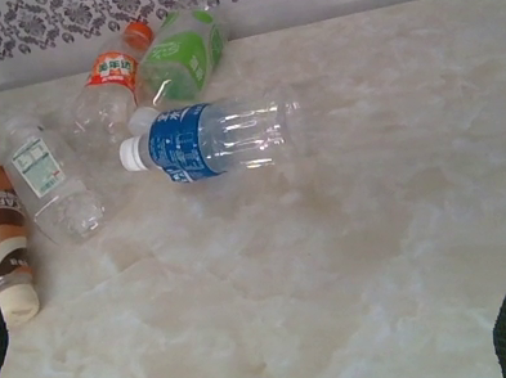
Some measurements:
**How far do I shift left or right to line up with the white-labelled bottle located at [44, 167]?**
Left: 0.171 m

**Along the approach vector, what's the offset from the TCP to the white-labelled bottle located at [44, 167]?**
~0.299 m

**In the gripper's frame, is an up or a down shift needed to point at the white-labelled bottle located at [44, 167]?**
Down

